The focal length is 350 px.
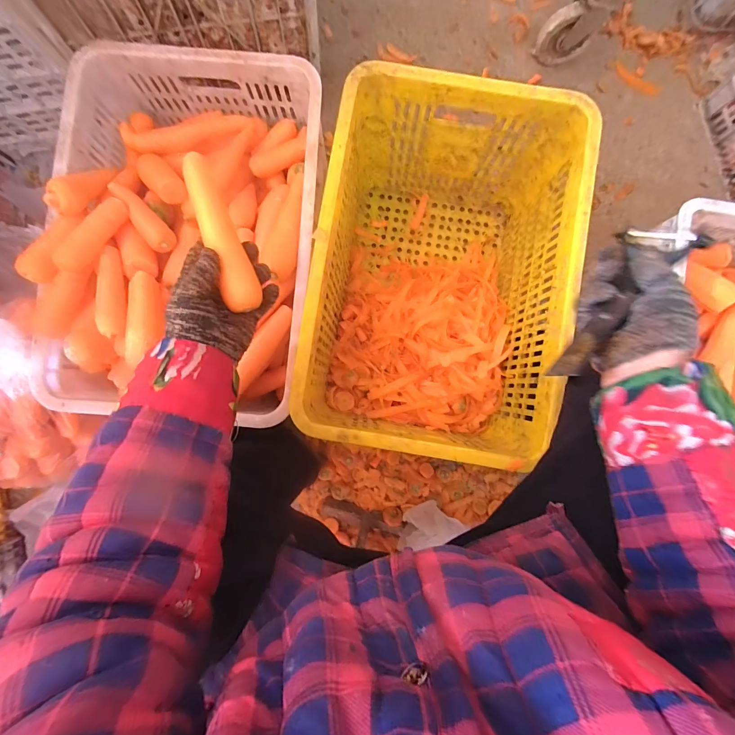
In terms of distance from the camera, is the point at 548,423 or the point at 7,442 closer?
the point at 548,423

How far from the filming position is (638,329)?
28.4cm

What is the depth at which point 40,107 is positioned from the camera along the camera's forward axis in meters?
0.657

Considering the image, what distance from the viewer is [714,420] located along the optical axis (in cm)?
24.6

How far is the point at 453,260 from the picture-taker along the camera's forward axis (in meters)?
0.778

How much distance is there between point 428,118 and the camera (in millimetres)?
559

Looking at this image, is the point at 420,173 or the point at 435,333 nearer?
the point at 435,333

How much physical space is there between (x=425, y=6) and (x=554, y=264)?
2.470ft

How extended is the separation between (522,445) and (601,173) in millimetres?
716

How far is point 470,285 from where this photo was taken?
0.753m

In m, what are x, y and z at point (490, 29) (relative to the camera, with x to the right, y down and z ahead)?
(0.284, -0.777, 0.812)

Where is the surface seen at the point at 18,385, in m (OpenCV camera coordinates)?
(-0.480, 0.024, 0.486)

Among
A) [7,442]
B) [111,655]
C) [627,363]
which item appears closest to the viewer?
[111,655]

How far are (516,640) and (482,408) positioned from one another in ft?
1.662

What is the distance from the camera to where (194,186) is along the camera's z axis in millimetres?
333

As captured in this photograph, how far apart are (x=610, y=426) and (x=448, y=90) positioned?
0.501 metres

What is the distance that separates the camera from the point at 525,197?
2.247ft

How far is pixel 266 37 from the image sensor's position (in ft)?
1.999

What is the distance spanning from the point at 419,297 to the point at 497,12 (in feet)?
2.371

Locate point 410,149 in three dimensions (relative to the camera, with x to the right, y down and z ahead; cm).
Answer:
(7.9, -39.8, 64.3)

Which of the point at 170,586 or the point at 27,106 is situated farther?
the point at 27,106

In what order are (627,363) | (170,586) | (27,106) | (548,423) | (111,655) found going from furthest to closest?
(27,106), (548,423), (627,363), (170,586), (111,655)

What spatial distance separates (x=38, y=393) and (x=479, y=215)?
832 mm
